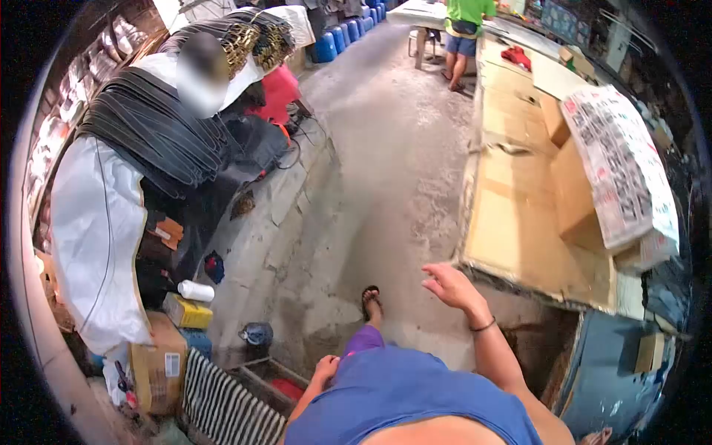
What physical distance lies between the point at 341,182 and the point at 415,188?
0.577 meters

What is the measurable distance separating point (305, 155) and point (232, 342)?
120.9 centimetres

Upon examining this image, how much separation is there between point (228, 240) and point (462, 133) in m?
1.942

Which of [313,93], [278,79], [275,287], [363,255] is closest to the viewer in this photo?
[278,79]

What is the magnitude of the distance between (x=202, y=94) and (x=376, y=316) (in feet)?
4.305

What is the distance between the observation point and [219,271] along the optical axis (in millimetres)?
998

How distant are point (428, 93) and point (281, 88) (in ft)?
4.755

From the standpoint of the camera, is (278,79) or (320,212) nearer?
(278,79)

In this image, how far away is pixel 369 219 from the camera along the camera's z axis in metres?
1.589

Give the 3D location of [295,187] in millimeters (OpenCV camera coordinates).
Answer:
(-398, -249, 1389)

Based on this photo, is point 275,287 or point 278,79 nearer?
point 278,79

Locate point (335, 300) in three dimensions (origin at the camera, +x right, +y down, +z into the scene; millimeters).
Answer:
(-143, 459, 1363)

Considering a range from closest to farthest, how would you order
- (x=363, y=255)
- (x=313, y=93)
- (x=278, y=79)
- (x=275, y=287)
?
(x=278, y=79), (x=275, y=287), (x=363, y=255), (x=313, y=93)

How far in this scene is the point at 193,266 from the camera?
88.1cm

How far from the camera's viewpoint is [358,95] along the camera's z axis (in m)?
2.109

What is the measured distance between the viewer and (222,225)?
3.248 feet

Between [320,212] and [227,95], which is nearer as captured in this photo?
[227,95]

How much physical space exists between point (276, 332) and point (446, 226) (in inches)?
51.56

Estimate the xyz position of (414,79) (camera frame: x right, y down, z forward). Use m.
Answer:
(0.615, -1.596, 2.048)

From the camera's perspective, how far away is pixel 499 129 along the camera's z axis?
0.776m

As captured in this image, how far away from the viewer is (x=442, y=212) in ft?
4.949

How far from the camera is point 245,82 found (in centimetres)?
81.6

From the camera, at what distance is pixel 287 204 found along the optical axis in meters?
1.348
